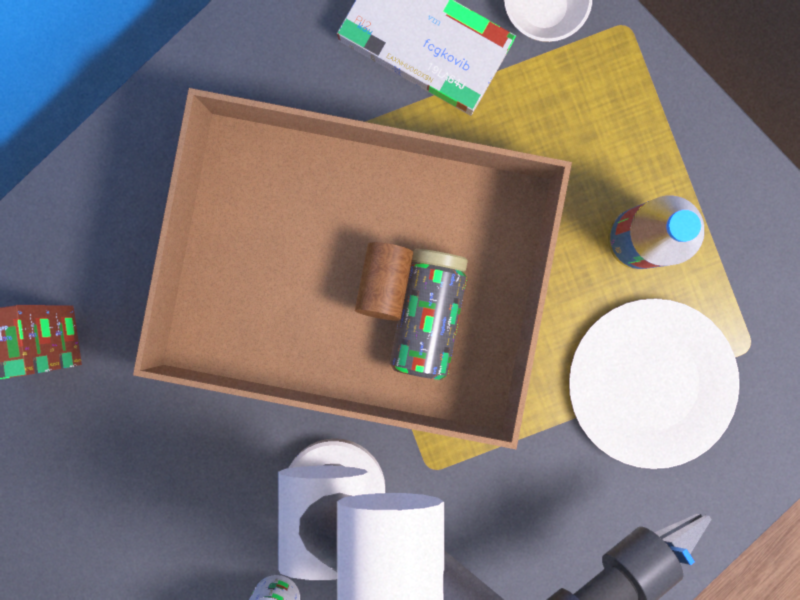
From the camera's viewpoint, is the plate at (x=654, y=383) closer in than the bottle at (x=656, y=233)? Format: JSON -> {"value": false}
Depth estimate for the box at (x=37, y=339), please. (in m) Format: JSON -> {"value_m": 1.15}
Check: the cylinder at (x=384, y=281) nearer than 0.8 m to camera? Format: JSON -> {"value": false}
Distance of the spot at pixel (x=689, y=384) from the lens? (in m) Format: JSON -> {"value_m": 1.28}
